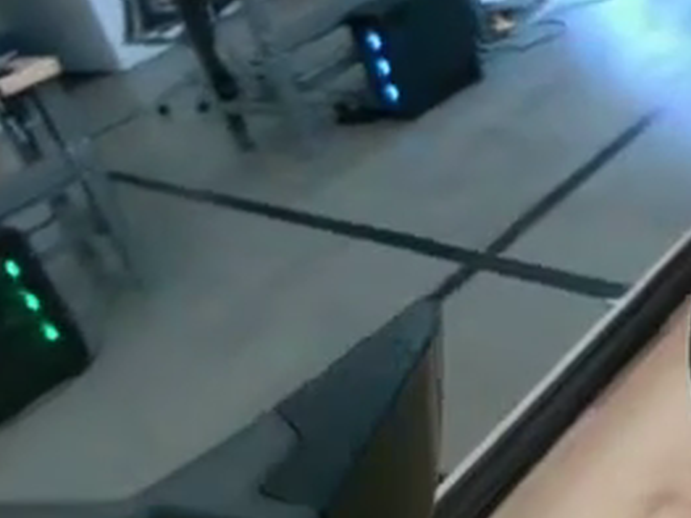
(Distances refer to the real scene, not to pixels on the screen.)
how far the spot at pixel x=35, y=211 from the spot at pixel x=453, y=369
~1.80 m

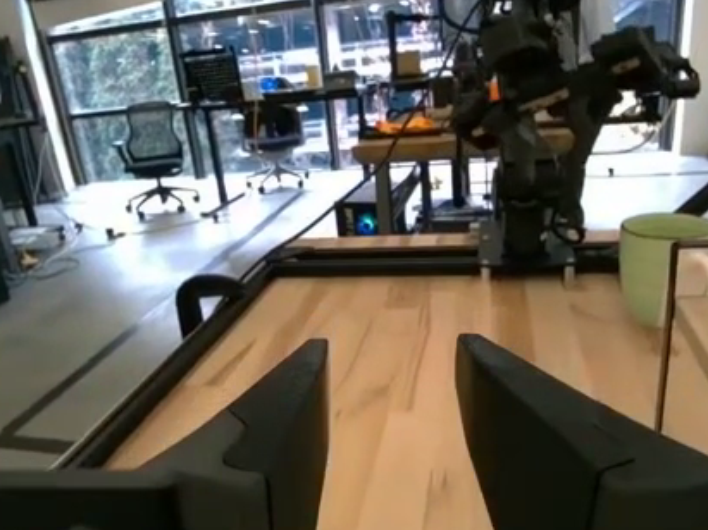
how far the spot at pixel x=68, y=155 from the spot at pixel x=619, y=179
~4.90 m

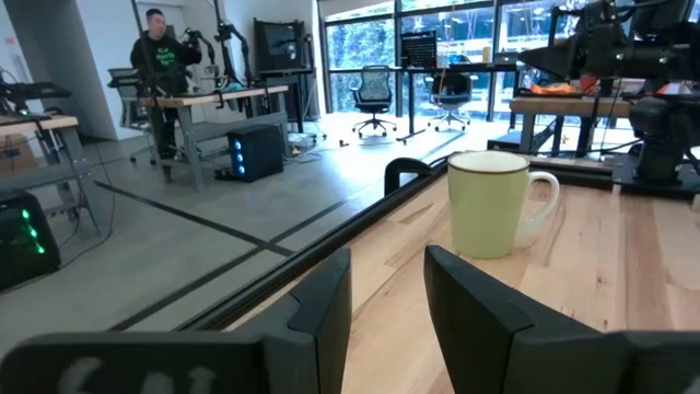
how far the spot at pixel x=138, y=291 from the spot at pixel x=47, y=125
~1.21 m

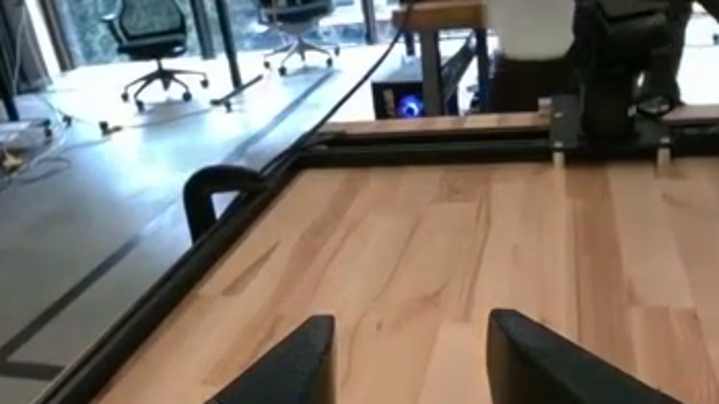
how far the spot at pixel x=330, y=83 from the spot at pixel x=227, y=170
~4.11 m

